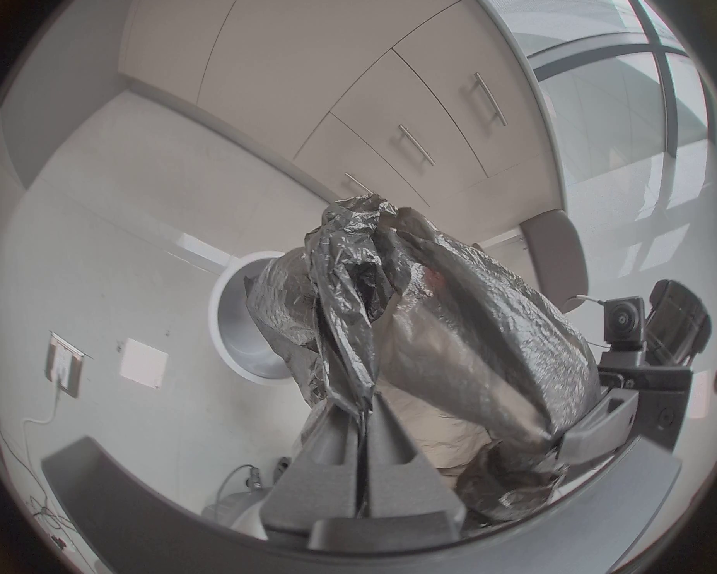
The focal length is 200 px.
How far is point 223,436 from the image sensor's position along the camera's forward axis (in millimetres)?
374

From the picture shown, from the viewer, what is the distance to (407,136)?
1.416 ft

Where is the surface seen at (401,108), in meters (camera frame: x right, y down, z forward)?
(0.106, -0.437, 0.382)

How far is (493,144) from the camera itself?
0.400 meters

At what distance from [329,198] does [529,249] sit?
0.806m

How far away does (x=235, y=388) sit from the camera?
0.435 meters

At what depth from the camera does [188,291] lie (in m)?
0.415

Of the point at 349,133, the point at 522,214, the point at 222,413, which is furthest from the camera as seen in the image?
the point at 522,214

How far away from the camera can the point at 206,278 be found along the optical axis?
17.74 inches

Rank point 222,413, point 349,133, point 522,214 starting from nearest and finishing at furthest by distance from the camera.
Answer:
1. point 222,413
2. point 349,133
3. point 522,214

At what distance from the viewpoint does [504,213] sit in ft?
1.975

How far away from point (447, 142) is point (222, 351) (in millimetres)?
681

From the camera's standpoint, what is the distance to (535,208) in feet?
1.762

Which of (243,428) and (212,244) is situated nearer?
(243,428)

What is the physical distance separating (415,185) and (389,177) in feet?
0.295

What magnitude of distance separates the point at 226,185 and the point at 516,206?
98.3cm

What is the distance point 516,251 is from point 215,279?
116.1cm

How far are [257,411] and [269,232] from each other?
0.534 meters

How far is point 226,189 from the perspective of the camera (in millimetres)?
521

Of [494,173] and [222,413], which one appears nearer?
[222,413]

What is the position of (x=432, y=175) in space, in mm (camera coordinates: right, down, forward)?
(229, -344, 548)

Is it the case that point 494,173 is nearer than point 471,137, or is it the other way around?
point 471,137

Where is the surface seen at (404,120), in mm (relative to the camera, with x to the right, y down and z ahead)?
(118, -424, 411)
